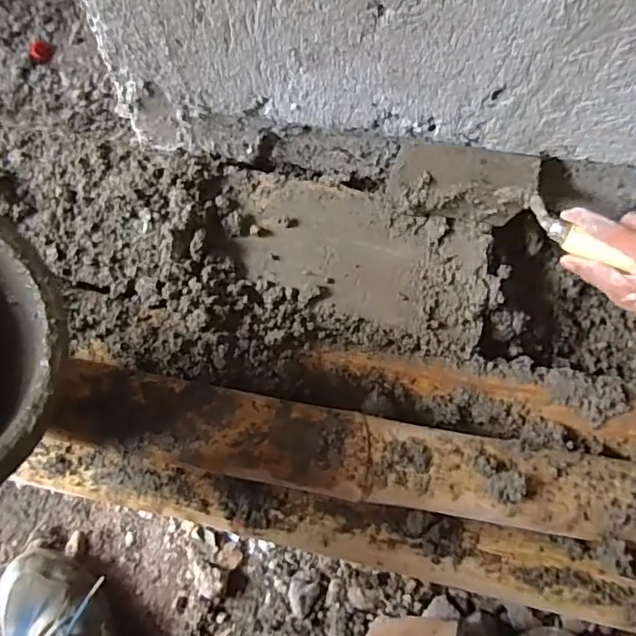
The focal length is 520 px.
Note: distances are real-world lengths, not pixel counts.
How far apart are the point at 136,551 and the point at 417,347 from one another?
15.55 inches

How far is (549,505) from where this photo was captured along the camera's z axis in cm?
48.3

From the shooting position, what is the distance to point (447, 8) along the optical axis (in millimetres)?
349

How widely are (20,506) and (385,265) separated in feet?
1.675

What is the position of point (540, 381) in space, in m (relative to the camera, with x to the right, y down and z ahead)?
(0.218, 0.061, 0.551)

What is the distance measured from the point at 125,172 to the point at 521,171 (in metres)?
0.417

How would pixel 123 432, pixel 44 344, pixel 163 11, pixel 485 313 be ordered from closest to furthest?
pixel 44 344
pixel 163 11
pixel 123 432
pixel 485 313

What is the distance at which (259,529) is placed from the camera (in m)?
0.509

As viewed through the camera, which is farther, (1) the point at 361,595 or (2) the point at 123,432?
(1) the point at 361,595

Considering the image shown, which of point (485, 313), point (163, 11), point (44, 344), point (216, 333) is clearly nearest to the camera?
point (44, 344)

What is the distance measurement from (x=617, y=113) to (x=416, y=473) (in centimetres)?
34.0

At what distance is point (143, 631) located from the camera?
57.5cm

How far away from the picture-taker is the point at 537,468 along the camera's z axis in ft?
1.591

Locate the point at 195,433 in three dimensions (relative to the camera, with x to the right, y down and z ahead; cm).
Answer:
(-10.9, 10.0, 45.3)

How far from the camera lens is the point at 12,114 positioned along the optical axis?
72.0cm

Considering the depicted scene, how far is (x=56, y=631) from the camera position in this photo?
1.704 feet

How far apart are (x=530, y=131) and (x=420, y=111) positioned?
96 millimetres

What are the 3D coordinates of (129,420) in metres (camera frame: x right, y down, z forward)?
(-0.168, 0.090, 0.450)

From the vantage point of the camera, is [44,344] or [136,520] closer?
[44,344]

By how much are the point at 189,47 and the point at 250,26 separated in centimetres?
6.1

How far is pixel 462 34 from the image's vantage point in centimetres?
36.9

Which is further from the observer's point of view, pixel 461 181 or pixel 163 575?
pixel 163 575

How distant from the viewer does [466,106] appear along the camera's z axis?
44.4 cm
